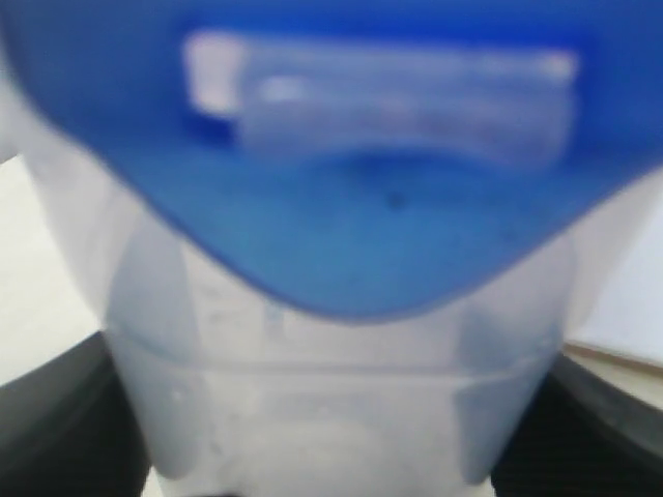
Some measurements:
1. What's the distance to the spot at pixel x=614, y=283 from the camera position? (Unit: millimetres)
269
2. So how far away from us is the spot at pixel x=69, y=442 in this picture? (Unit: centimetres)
7.0
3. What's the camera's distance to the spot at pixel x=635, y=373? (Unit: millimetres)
221
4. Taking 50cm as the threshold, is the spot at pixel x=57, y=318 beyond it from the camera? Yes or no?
No.
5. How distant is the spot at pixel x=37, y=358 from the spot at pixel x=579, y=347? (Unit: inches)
9.7
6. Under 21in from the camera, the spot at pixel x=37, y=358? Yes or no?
Yes.
